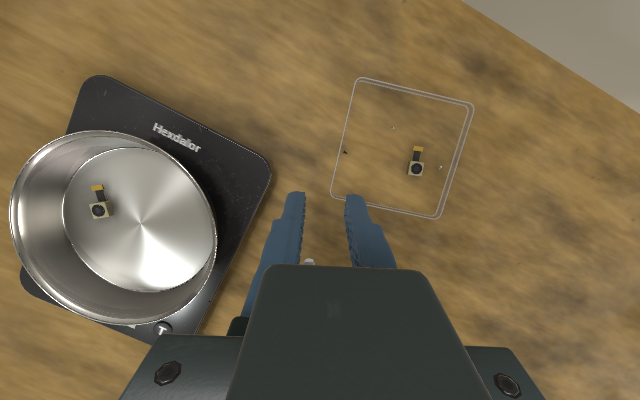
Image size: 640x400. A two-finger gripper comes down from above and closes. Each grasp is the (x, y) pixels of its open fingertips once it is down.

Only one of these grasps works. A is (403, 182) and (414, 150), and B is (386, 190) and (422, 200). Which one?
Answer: A

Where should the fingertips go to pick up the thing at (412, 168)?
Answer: [[395, 162], [432, 173]]

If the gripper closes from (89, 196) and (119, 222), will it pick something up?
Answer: Yes

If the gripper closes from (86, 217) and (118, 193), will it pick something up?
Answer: Yes

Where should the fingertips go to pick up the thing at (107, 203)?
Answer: [[84, 210], [126, 206]]

